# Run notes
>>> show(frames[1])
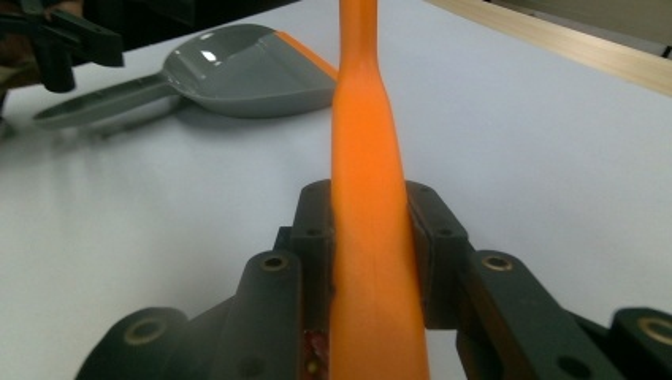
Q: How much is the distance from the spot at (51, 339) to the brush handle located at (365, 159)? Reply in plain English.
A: A string stretched from the spot at (51, 339) to the brush handle located at (365, 159) would measure 20.4cm.
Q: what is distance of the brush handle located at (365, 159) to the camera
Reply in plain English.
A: Relative to the camera, the brush handle located at (365, 159) sits at a depth of 9.1cm.
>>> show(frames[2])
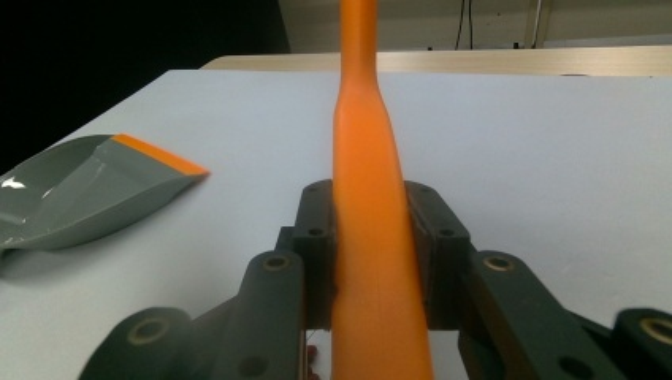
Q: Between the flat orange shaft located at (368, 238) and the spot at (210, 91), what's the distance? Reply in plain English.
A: The distance of the flat orange shaft located at (368, 238) from the spot at (210, 91) is about 42.5cm.
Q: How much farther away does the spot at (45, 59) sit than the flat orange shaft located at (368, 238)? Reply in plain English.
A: The additional distance from the camera to the spot at (45, 59), beyond the flat orange shaft located at (368, 238), is 60.9cm.
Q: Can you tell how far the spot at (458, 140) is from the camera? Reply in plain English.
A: The spot at (458, 140) has a depth from the camera of 25.7cm.
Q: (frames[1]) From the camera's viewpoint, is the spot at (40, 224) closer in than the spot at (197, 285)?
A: no
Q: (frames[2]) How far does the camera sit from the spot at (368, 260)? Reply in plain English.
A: The distance from the camera to the spot at (368, 260) is 8.2cm.
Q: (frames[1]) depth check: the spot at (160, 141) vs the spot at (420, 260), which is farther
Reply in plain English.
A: Between the spot at (160, 141) and the spot at (420, 260), the more distant from the lens is the spot at (160, 141).
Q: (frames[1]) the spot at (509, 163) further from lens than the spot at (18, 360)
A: yes
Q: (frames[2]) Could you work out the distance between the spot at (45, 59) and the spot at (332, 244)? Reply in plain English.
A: The vector from the spot at (45, 59) to the spot at (332, 244) has a length of 89.6cm.
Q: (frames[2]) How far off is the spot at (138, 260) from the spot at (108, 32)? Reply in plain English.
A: The distance from the spot at (108, 32) to the spot at (138, 260) is 78.3cm.
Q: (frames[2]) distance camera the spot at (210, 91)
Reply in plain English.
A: Seen from the camera, the spot at (210, 91) lies at a depth of 44.8cm.
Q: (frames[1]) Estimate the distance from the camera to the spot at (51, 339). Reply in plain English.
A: The spot at (51, 339) lies at roughly 18.2cm from the camera.
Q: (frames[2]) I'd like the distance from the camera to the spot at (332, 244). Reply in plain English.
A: The distance between the lens and the spot at (332, 244) is 7.8cm.
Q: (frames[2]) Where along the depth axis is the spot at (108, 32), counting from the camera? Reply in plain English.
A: The spot at (108, 32) lies at roughly 78.5cm from the camera.
